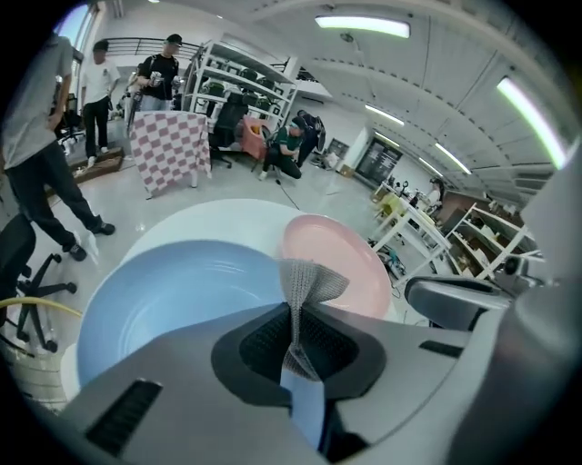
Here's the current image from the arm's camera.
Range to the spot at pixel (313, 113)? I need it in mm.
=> 4250
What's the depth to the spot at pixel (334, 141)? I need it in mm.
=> 4531
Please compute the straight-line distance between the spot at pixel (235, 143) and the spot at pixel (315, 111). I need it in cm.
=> 418.0
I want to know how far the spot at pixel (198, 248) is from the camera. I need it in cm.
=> 13.8
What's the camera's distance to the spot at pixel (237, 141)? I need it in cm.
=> 199.4
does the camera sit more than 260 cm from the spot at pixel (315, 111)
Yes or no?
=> yes
